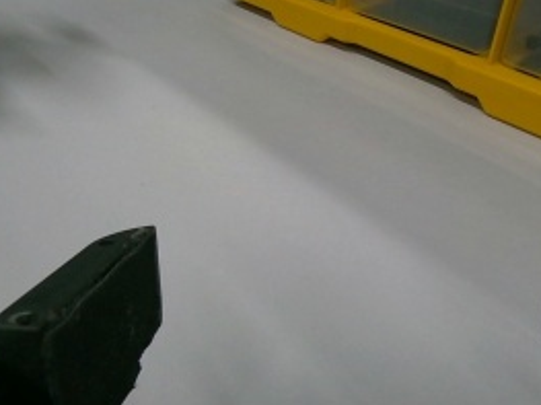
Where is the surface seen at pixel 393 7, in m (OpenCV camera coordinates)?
(0.081, -0.128, 0.287)

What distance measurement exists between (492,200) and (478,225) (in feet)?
0.06

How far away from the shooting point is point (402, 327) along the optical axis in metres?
0.15

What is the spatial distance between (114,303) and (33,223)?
0.16m

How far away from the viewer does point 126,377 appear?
0.08m

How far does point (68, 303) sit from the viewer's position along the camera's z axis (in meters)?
0.07

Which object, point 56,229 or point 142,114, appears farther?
point 142,114

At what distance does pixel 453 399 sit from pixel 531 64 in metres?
0.19

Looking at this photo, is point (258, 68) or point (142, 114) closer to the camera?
point (142, 114)

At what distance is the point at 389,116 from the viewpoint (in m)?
0.26

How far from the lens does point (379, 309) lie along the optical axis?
0.526 ft

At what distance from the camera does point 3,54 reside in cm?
35.1

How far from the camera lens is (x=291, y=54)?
0.33 m

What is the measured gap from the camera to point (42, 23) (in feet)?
1.30

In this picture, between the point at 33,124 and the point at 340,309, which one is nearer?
the point at 340,309

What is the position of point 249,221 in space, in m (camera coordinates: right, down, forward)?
(-0.009, 0.008, 0.200)

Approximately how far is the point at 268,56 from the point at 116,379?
284 mm

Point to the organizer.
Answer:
[533, 58]
